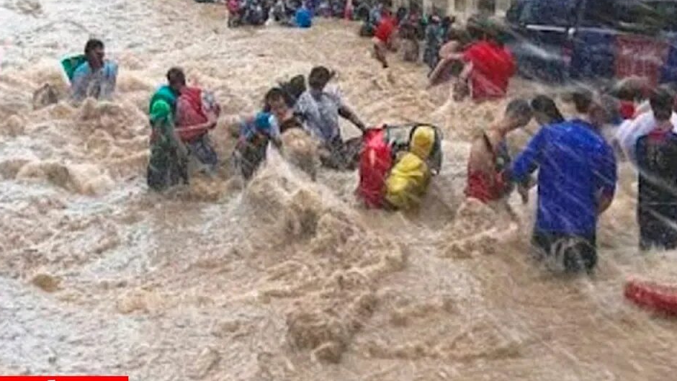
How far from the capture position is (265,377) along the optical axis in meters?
5.81

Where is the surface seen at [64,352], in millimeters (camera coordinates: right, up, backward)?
(-1293, -765, -6159)

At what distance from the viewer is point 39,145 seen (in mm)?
10861

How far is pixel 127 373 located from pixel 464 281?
212cm

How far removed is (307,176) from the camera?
8.89 meters

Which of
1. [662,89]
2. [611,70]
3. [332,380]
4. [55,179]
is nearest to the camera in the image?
[332,380]

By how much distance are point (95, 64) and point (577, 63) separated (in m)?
4.65

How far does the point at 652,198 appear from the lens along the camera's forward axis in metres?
7.10

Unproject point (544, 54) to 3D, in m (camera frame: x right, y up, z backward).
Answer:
(2.17, 1.44, -13.56)

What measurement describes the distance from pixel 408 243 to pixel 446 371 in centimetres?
202

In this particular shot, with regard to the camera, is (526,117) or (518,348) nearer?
(518,348)

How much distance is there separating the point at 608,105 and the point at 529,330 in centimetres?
248

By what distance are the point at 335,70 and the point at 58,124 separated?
4903 millimetres

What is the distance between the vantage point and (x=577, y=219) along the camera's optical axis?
682 cm

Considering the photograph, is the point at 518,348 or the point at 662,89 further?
the point at 662,89

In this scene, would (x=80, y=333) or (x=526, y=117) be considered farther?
(x=526, y=117)

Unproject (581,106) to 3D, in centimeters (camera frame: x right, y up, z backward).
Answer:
(132, 46, -698)

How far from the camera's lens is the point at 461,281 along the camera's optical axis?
7166 millimetres

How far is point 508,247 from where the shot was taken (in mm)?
7524

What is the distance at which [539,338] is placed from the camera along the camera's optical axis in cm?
628

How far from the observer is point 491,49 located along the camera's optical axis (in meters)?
11.2

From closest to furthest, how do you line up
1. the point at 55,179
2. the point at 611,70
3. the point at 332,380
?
1. the point at 332,380
2. the point at 55,179
3. the point at 611,70

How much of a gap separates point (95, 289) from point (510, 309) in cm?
232
